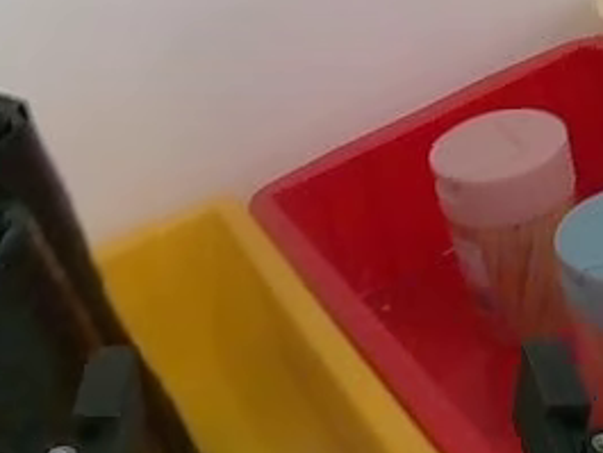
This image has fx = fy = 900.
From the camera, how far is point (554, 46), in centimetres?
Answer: Around 45.9 cm.
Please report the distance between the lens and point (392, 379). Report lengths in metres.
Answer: Its depth is about 0.264 m.
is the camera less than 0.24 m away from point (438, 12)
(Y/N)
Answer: N.
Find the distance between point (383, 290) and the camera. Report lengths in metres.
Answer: Close to 0.414 m.
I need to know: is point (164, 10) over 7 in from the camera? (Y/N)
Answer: Y.
